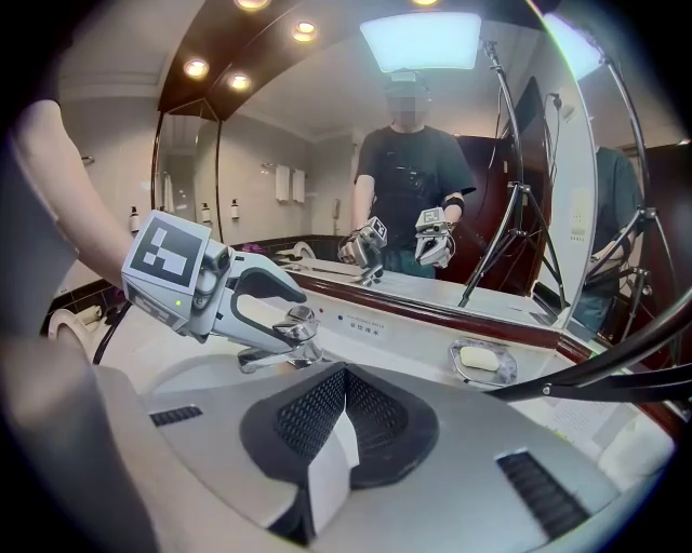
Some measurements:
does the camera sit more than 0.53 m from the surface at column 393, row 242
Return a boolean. true
